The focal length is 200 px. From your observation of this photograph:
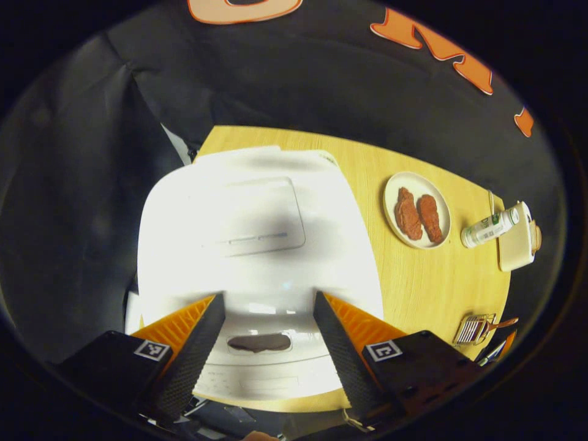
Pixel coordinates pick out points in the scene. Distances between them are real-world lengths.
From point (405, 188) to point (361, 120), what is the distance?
0.241m

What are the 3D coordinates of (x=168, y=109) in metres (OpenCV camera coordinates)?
(-0.468, -0.507, 0.533)

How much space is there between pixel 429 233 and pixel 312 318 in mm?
375

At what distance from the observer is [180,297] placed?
0.138m

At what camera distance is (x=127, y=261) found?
558 millimetres

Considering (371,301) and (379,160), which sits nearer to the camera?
(371,301)

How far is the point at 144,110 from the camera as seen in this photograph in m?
0.465

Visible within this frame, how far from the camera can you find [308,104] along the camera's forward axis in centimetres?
45.2

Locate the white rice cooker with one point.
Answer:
[250, 226]

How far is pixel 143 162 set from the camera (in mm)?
577

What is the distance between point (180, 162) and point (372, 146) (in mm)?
898

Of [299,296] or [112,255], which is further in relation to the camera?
[112,255]

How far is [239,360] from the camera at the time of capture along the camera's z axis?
0.408 ft

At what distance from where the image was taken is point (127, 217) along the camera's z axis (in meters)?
0.549

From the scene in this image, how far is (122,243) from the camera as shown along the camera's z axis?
1.732ft

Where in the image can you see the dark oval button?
(259,341)

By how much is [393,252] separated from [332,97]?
444mm

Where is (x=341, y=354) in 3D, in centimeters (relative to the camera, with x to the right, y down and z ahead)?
(2.9, 8.1, 8.1)

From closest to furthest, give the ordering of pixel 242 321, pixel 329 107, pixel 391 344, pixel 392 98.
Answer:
pixel 391 344
pixel 242 321
pixel 392 98
pixel 329 107
